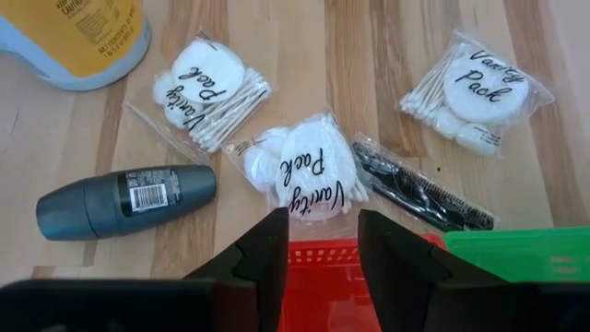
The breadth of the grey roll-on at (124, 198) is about 4.4 cm.
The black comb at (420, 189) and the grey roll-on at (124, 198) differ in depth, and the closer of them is the grey roll-on.
